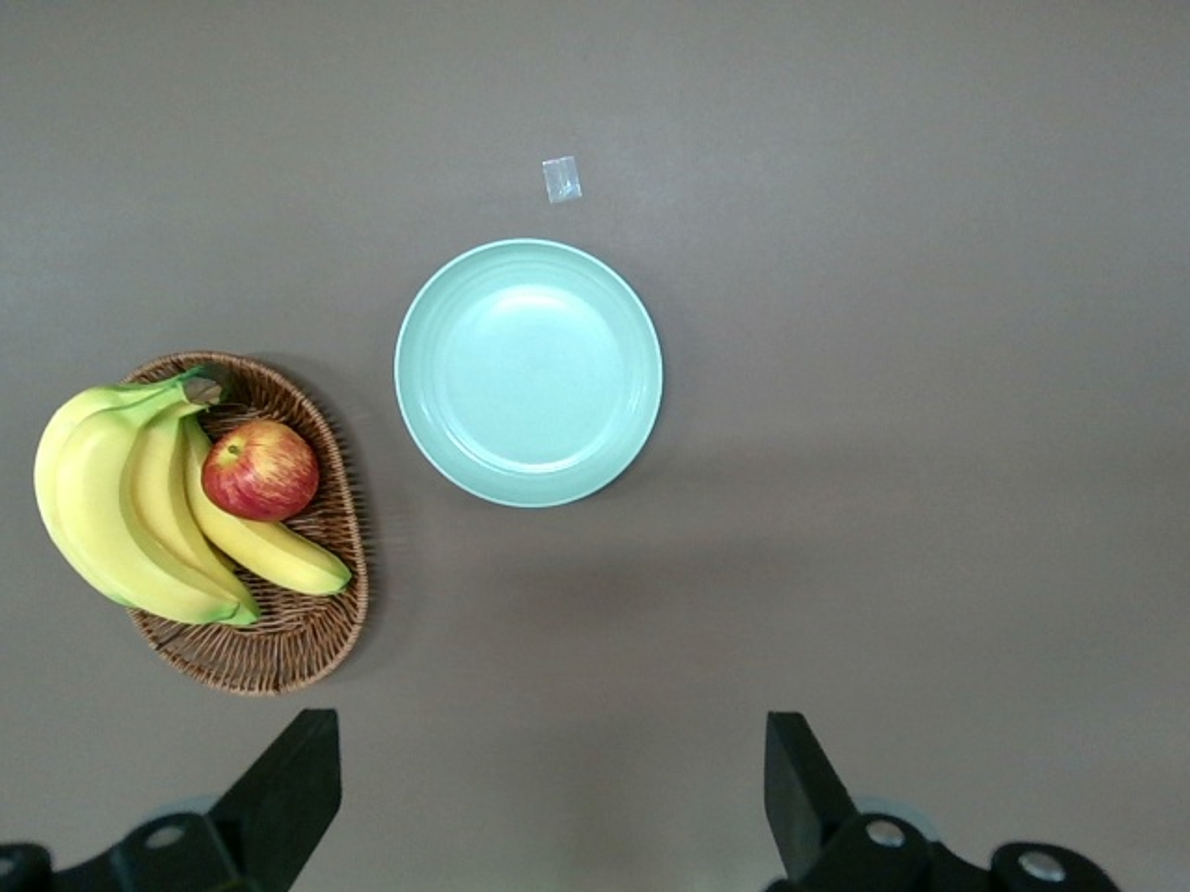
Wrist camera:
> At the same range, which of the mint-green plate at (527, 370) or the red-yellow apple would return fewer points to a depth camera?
The red-yellow apple
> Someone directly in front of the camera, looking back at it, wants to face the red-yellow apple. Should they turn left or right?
Right
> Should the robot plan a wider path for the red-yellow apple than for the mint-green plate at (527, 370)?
No
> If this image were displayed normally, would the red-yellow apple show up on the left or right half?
Left
